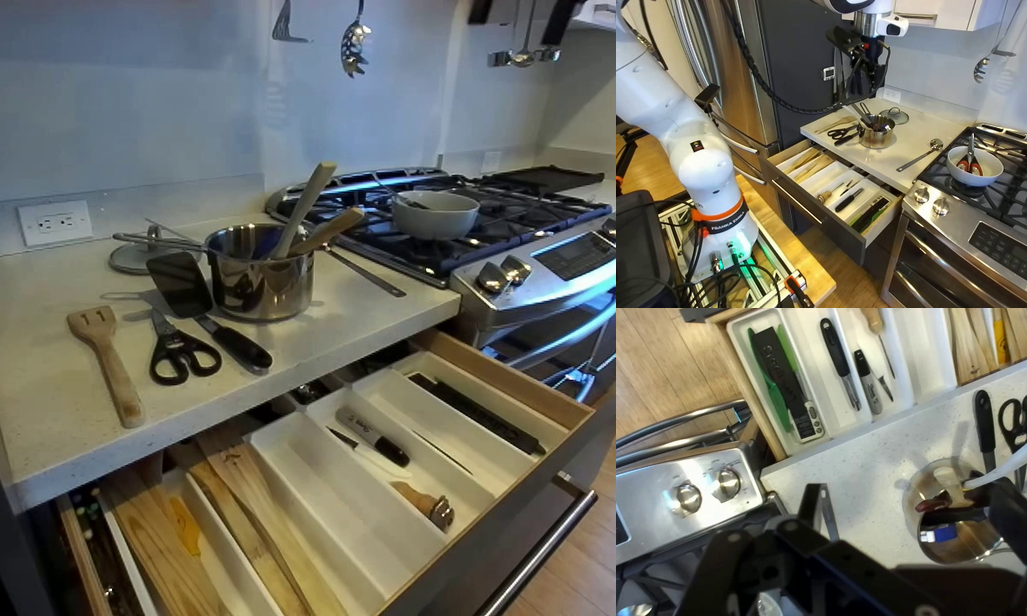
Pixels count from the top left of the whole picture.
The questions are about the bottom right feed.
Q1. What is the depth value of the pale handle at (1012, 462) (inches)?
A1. approximately 13.0 inches

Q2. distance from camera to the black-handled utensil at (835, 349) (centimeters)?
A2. approximately 61.1 centimeters

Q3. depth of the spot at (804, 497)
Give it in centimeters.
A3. approximately 14.4 centimeters

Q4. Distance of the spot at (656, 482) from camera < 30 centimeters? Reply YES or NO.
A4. NO

